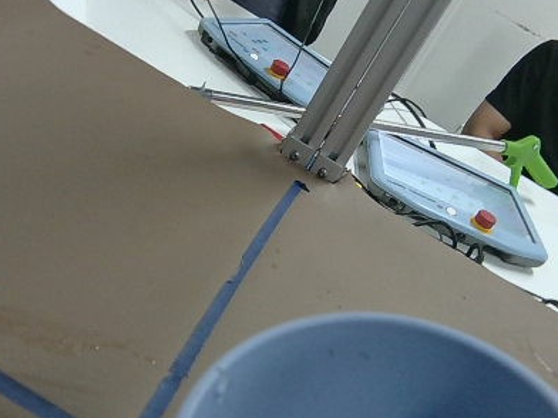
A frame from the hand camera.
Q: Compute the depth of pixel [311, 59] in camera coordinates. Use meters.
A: Pixel [311, 59] sits about 1.184 meters away.
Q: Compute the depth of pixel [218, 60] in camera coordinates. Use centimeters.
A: I'd say 106.5 centimeters.
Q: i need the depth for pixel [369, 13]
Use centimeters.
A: Somewhere near 57.1 centimeters.
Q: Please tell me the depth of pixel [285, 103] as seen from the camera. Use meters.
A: It's about 1.005 meters away.
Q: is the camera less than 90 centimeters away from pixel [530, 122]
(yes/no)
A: no
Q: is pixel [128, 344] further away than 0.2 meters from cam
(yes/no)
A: yes
